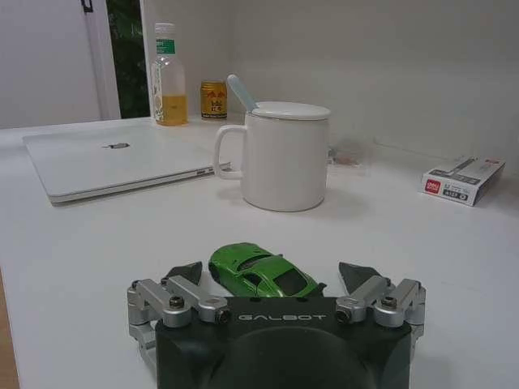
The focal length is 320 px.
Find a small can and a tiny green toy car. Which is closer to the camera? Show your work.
Small can: pixel (213, 100), depth: about 74.3 cm
Tiny green toy car: pixel (261, 272), depth: about 18.5 cm
Depths: 18.5 < 74.3
Answer: tiny green toy car
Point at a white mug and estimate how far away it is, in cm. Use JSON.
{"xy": [284, 154], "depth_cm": 29.4}
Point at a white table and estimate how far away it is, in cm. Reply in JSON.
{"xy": [97, 243], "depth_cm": 25.0}
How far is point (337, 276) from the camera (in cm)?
22.2
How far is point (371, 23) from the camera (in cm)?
55.5
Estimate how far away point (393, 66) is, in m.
0.542
